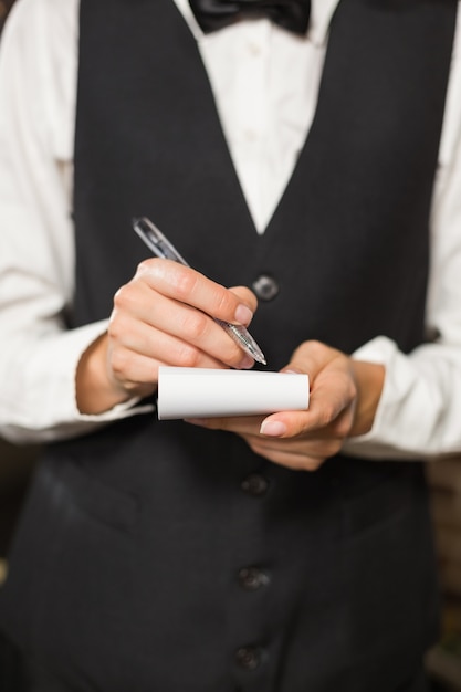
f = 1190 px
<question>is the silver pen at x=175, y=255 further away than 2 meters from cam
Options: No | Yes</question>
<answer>No</answer>
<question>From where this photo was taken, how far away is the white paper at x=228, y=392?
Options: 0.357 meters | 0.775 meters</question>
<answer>0.775 meters</answer>
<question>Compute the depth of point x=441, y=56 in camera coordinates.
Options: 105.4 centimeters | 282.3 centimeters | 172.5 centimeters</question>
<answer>105.4 centimeters</answer>
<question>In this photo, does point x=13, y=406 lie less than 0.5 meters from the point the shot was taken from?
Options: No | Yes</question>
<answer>No</answer>
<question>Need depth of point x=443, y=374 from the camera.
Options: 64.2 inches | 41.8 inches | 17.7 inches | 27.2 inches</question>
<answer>41.8 inches</answer>
